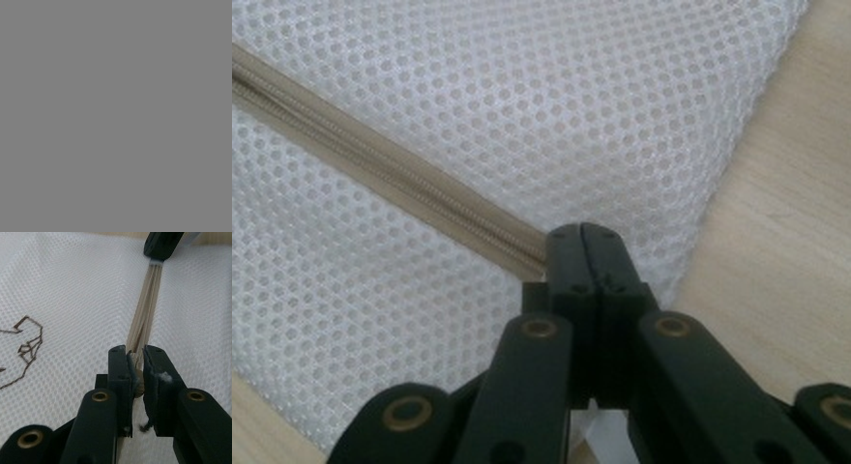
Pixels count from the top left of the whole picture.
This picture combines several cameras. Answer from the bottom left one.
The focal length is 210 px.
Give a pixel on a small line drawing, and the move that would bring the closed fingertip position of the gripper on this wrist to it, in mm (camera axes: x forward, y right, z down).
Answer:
[3, 352], offset (52, -99, -4)

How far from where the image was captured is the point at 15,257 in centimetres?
20.9

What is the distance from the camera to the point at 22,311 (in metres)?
0.183

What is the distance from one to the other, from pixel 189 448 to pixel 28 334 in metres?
0.149

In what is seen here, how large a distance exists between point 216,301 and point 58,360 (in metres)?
0.143

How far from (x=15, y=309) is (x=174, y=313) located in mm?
139

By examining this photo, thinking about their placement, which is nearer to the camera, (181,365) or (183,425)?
(183,425)

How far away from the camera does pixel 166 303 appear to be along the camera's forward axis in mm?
185

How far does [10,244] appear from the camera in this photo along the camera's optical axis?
0.730 ft

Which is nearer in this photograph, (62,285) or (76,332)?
(76,332)

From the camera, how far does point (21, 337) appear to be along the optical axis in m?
0.171

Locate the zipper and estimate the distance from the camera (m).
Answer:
(145, 313), 0.181 m

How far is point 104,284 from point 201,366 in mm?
113

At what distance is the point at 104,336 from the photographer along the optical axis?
0.172m

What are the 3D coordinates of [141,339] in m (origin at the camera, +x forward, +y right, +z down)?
(0.168, 0.021, -0.007)

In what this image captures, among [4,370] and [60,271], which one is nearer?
[4,370]

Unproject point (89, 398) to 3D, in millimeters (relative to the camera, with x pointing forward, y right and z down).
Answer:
(71, -9, 17)

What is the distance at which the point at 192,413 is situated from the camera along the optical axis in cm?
6.3

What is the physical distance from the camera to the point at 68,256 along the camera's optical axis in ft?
0.707
